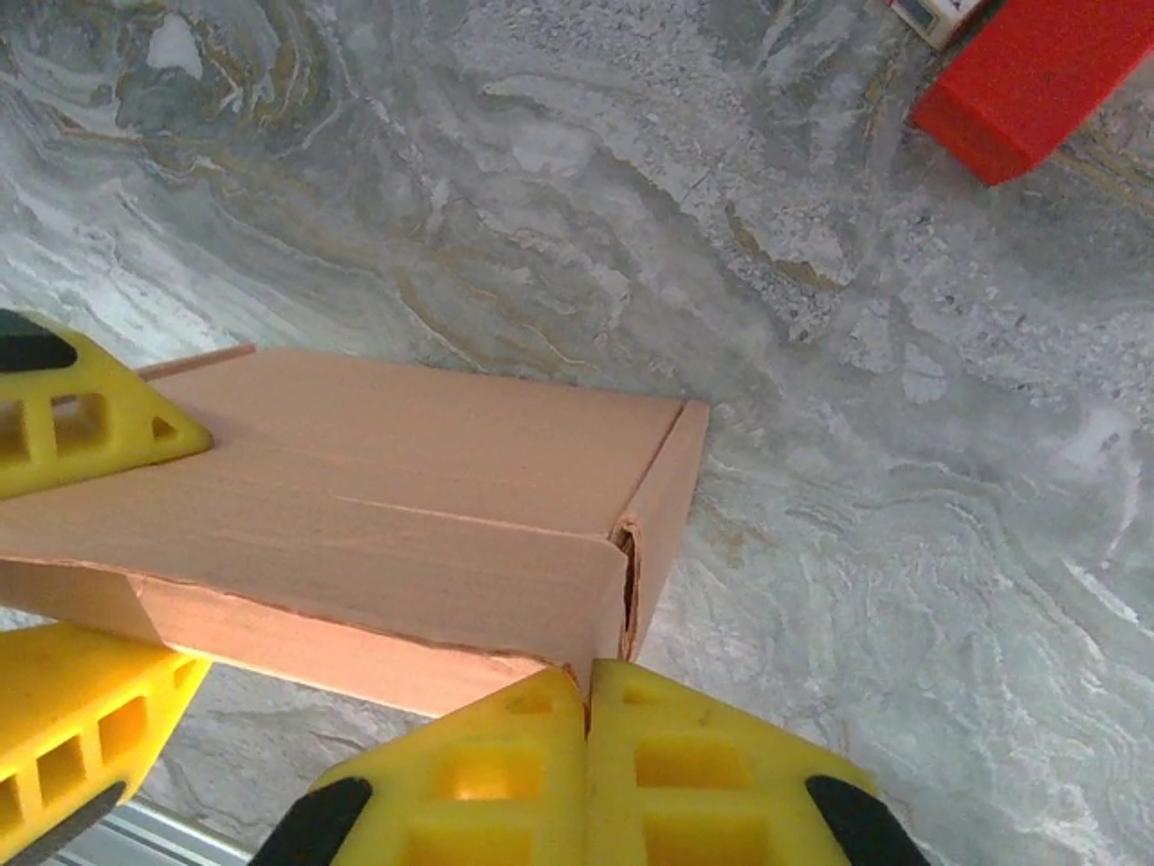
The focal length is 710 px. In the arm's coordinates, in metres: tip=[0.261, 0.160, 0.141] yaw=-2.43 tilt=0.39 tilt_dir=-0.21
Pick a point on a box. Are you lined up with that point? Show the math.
Box: pixel (399, 536)
Going straight down, the gripper lands at: (618, 635)
Error right in the picture: about -0.034 m
Error up in the picture: about 0.017 m
Picture right, in the arm's axes = (cos(yaw), sin(yaw)) = (cos(-2.43), sin(-2.43)) = (-0.757, -0.653)
Picture up, in the arm's axes = (-sin(yaw), cos(yaw)) = (0.653, -0.757)
Move = error right * picture right + error up * picture up = -0.034 * (-0.757, -0.653) + 0.017 * (0.653, -0.757) = (0.037, 0.009) m
Goal = tip + move = (0.261, 0.160) + (0.037, 0.009) = (0.298, 0.169) m
Distance to move = sqrt(0.037^2 + 0.009^2) = 0.038 m
Lined up (within 0.02 m)? 0.038 >= 0.02, so no
